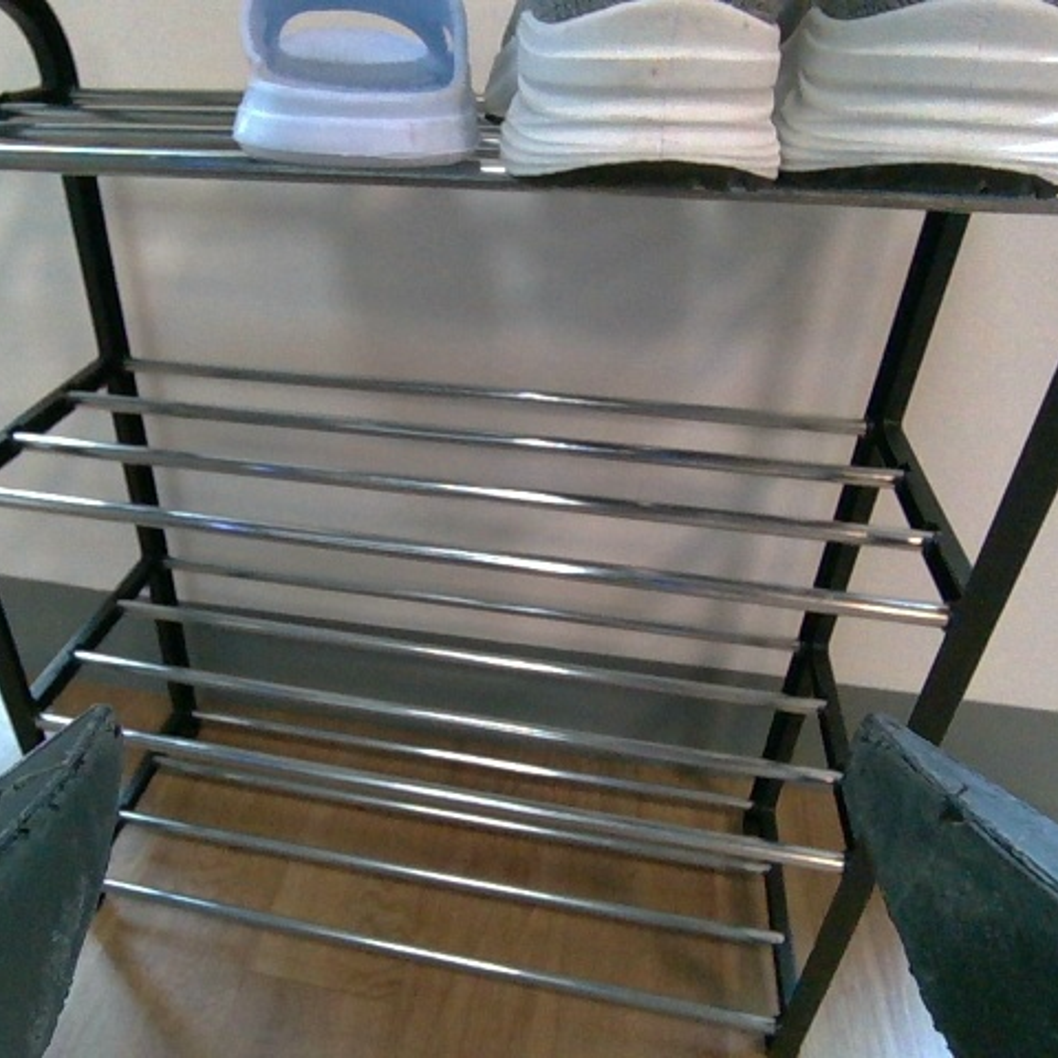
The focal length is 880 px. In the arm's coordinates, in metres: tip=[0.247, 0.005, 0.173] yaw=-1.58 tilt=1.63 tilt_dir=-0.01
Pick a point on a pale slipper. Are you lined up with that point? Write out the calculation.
Pale slipper: pixel (353, 76)
Going straight down, the gripper lands: below the image
Gap right in the image ≈ -0.032 m
Gap up in the image ≈ 0.282 m
Image right, in the arm's axes = (cos(yaw), sin(yaw)) = (cos(-1.58), sin(-1.58)) = (-0.009, -1.000)
Image up, in the arm's axes = (-sin(yaw), cos(yaw)) = (1.000, -0.009)
Move = gap right · image right + gap up · image up = -0.032 · (-0.009, -1.000) + 0.282 · (1.000, -0.009) = (0.282, 0.029) m
New position = tip + move = (0.247, 0.005) + (0.282, 0.029) = (0.529, 0.034) m
Distance to move = √(0.282² + 0.029²) = 0.283 m
Lined up (within 0.02 m)? 0.283 ≥ 0.02, so no
